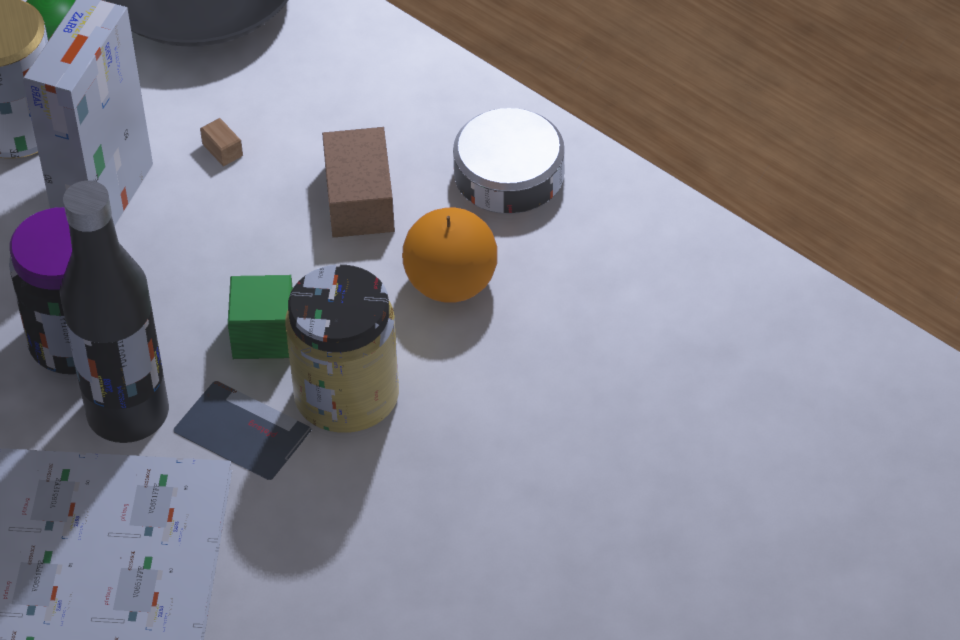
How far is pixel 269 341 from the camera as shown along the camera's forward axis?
2.008 metres

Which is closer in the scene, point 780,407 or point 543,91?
point 780,407

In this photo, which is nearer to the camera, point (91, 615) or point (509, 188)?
point (91, 615)

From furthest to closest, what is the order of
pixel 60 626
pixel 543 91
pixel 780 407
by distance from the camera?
pixel 543 91 > pixel 780 407 > pixel 60 626

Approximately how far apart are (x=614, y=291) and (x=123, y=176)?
1.254 feet

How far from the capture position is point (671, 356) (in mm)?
2020

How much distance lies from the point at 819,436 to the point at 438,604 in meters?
0.304

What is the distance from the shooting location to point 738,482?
1.948 metres

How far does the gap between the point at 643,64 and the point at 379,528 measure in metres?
1.526

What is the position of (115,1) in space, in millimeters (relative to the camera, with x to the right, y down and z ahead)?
(-294, -257, 2233)

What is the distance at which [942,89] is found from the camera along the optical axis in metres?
3.325

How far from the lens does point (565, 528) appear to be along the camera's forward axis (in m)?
1.926

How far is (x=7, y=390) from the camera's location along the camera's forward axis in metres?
2.012

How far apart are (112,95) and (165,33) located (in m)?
0.205

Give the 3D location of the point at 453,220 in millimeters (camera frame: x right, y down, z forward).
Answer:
(-19, -73, 2020)

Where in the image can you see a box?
[358, 182]

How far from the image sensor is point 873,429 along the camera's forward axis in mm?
1975

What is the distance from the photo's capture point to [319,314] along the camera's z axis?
1.912 meters
